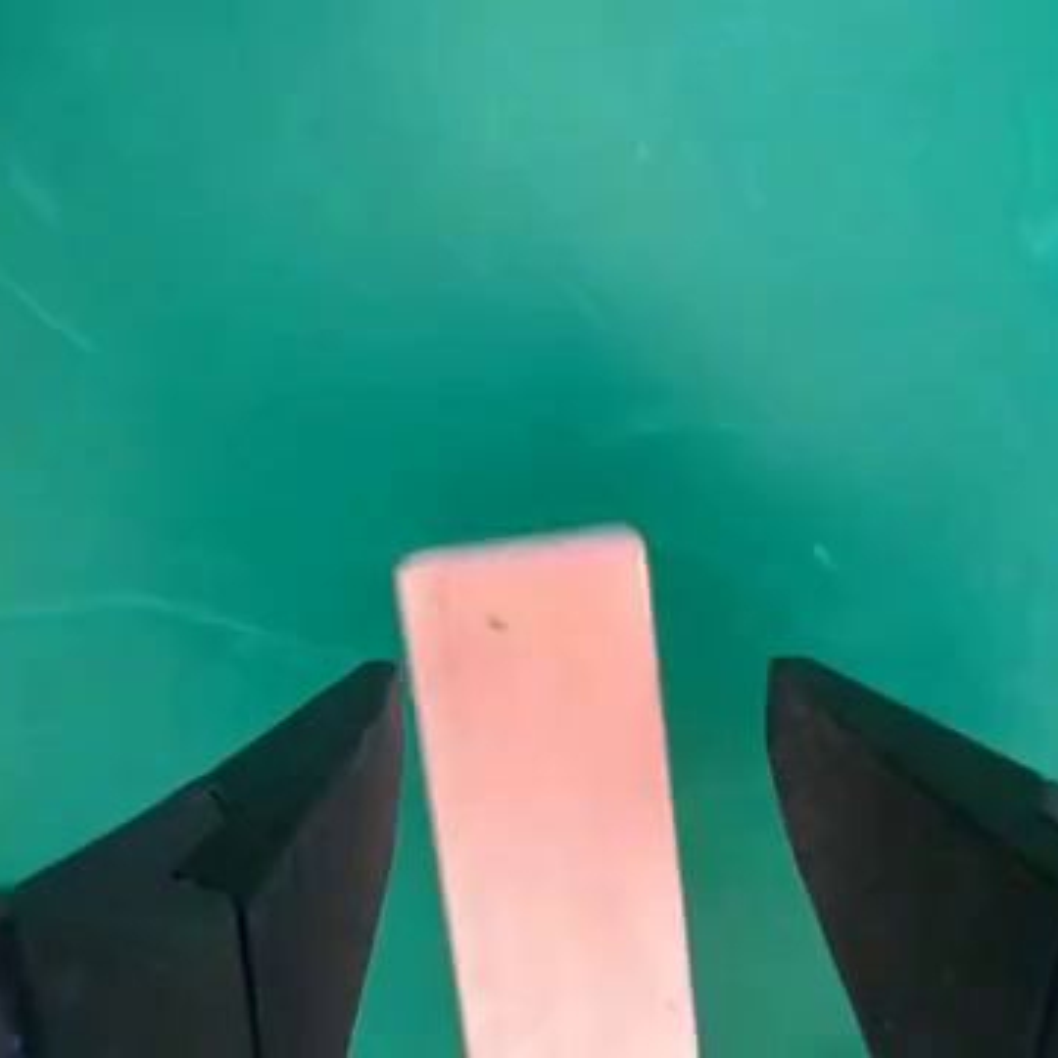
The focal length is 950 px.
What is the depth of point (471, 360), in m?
0.118
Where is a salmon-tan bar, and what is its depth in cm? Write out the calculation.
Location: (545, 794)
Endpoints: (432, 816), (672, 790)
Size in the image = √((672 − 432)² + (816 − 790)²) = 241 px
True size ≈ 2.7 cm
Depth = focal length × true size / size in the image = 950 × 2.7 / 241 = 10.6 cm
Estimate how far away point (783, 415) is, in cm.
11.6
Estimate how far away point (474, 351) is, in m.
0.118
